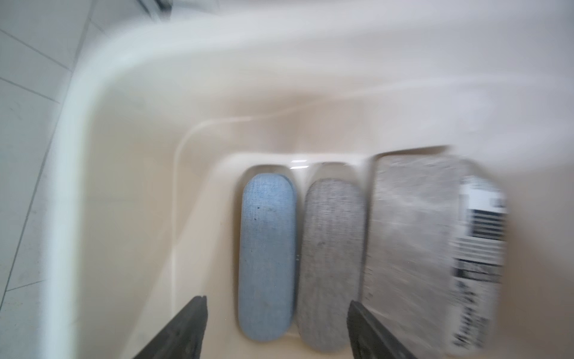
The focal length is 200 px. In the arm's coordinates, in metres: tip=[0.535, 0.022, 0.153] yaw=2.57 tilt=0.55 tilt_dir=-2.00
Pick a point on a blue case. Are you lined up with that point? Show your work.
Blue case: at (267, 258)
Where the gripper would land: (288, 250)
Gap right in the image ≈ -0.022 m
Gap up in the image ≈ -0.007 m
Image right, in the arm's axes = (cos(yaw), sin(yaw)) = (cos(2.57), sin(2.57)) = (-0.841, 0.541)
Image up, in the arm's axes = (-sin(yaw), cos(yaw)) = (-0.541, -0.841)
Move = gap right · image right + gap up · image up = -0.022 · (-0.841, 0.541) + (-0.007) · (-0.541, -0.841) = (0.022, -0.006) m
Goal = tip + move = (0.535, 0.022) + (0.022, -0.006) = (0.557, 0.016) m
Distance to move = √(0.022² + (-0.006)²) = 0.023 m
Lined up (within 0.02 m)? 0.023 ≥ 0.02, so no
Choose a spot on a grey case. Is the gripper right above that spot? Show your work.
Grey case: at (330, 261)
Where the gripper would land: (288, 250)
Gap right in the image ≈ 0.041 m
Gap up in the image ≈ -0.009 m
Image right, in the arm's axes = (cos(yaw), sin(yaw)) = (cos(2.57), sin(2.57)) = (-0.841, 0.541)
Image up, in the arm's axes = (-sin(yaw), cos(yaw)) = (-0.541, -0.841)
Move = gap right · image right + gap up · image up = 0.041 · (-0.841, 0.541) + (-0.009) · (-0.541, -0.841) = (-0.030, 0.030) m
Goal = tip + move = (0.535, 0.022) + (-0.030, 0.030) = (0.505, 0.052) m
Distance to move = √((-0.030)² + 0.030²) = 0.042 m
Lined up (within 0.02 m)? 0.042 ≥ 0.02, so no
